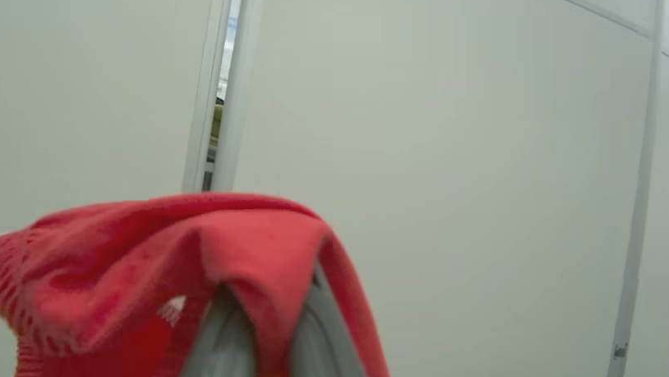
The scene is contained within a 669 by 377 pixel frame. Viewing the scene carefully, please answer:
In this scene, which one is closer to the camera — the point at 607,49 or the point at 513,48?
the point at 513,48

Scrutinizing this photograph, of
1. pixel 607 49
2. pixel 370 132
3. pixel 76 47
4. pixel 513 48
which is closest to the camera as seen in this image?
pixel 76 47

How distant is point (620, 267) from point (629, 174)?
0.235 m

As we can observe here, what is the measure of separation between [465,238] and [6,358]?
0.814m

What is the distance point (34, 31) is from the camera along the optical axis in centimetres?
49.5

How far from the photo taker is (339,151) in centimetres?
71.5

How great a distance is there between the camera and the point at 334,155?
2.332 feet

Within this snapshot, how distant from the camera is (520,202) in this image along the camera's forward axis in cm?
92.2

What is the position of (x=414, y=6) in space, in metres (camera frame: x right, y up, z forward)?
(0.142, 0.329, 0.769)

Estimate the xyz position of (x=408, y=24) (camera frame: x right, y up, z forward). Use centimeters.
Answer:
(13.1, 29.7, 76.6)

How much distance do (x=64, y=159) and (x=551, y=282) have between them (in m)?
1.018

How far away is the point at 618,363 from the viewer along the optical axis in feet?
3.680

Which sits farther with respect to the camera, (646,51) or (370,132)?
(646,51)

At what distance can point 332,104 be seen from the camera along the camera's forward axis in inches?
27.72

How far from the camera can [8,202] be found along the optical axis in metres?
0.482

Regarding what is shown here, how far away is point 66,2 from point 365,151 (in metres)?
0.516

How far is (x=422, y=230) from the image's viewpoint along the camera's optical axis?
31.71 inches
